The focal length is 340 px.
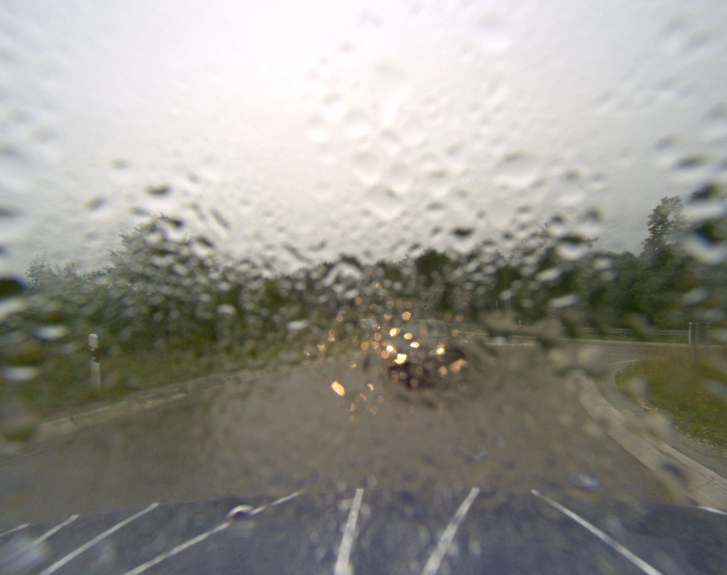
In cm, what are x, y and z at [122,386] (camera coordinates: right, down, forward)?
(-431, 177, 593)

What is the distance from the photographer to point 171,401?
20.1ft

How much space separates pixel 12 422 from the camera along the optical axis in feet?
14.8

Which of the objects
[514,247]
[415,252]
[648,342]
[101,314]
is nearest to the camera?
[101,314]

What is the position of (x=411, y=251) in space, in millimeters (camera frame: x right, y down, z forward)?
(7518, -5554, 55477)

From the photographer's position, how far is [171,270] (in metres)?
12.8

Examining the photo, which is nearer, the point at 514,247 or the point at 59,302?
the point at 59,302

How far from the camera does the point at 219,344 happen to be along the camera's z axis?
17648 millimetres

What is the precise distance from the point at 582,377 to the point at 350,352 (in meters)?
8.02

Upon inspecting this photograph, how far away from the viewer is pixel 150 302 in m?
12.0

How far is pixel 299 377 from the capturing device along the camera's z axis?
9.25m

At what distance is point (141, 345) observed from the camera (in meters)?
12.3

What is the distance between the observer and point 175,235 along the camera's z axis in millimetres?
13611

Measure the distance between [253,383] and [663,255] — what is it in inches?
1416

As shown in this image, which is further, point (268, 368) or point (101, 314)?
point (101, 314)

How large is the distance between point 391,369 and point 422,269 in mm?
46445

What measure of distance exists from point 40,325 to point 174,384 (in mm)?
4962

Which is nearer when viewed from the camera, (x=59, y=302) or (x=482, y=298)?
(x=59, y=302)

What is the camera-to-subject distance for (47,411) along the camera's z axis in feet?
15.9

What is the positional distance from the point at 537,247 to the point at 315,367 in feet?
127

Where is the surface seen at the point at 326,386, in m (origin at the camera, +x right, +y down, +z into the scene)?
(-0.86, 2.33, 7.81)

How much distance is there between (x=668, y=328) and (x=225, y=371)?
31.6 meters

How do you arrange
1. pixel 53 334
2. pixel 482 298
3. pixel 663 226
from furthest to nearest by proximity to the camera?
pixel 482 298
pixel 663 226
pixel 53 334
